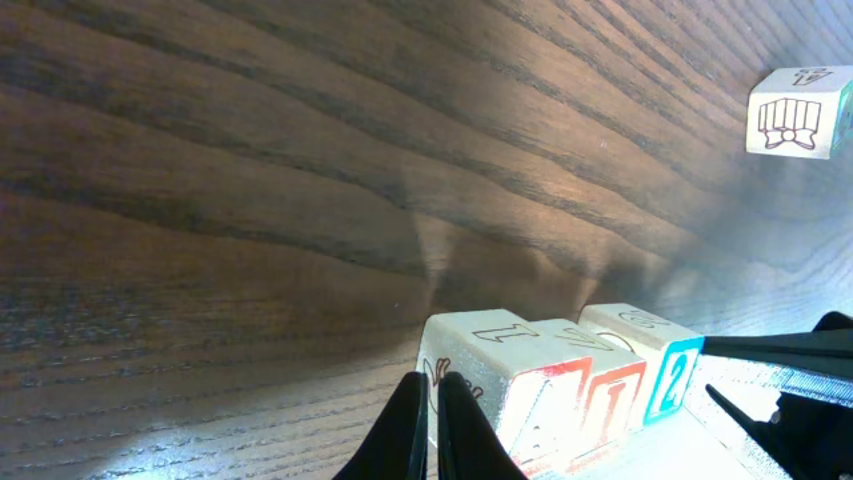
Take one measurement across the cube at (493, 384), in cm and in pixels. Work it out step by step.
Actual span ≈ 4.1 cm
Edge pixels: (417, 359), (579, 413)
Span in pixels = √((579 − 417)² + (413 − 359)²) = 171 px
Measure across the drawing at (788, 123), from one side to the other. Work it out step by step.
Actual span ≈ 1.8 cm
Edge pixels: (788, 141), (790, 98)
Span in pixels = √((790 − 788)² + (141 − 98)²) = 43 px
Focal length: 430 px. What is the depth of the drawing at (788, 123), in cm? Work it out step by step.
Distance from the camera = focal length × actual span / span in pixels = 430 × 1.8 / 43 = 18.0 cm
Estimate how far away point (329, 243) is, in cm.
8.9
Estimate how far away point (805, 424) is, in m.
0.16
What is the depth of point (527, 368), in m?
0.09
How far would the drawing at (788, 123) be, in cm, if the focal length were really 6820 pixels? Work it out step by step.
Distance from the camera = focal length × actual span / span in pixels = 6820 × 1.8 / 43 = 285.5 cm
